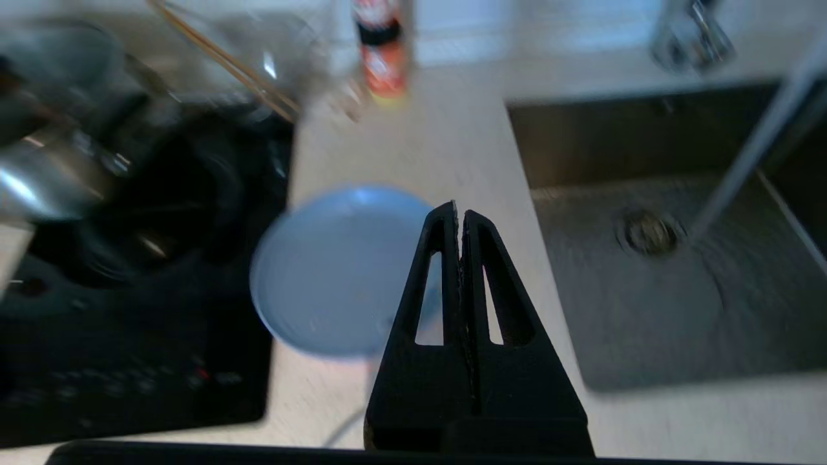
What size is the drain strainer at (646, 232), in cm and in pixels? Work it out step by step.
True span ≈ 9.6 cm
Opposite edges: (619, 225), (678, 241)
Apparent span = √((678 - 619)² + (241 - 225)²) = 61 px
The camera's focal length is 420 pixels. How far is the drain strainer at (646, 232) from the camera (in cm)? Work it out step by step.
Distance from the camera = focal length · true span / apparent span = 420 · 9.6 / 61 = 66.1 cm
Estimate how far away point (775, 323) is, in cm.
60.3
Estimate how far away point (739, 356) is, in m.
0.583
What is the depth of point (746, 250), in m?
0.668
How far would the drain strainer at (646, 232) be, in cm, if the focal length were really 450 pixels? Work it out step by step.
Distance from the camera = focal length · true span / apparent span = 450 · 9.6 / 61 = 70.8 cm
